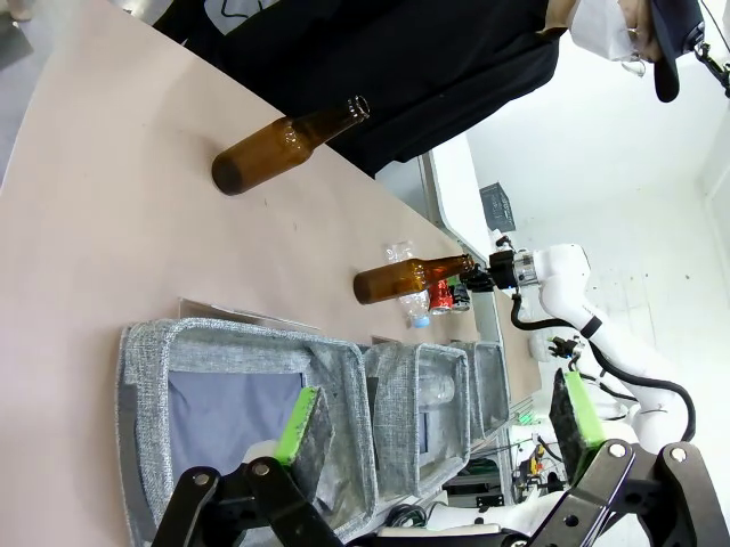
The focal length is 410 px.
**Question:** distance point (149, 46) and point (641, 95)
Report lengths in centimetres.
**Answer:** about 256.6 cm

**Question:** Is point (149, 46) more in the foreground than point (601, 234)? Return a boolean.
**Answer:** true

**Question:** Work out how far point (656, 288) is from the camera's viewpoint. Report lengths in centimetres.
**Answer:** about 284.5 cm

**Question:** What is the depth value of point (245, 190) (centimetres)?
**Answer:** about 46.1 cm

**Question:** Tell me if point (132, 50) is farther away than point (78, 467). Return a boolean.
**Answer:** true

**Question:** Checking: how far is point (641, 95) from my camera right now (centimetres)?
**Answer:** about 189.8 cm

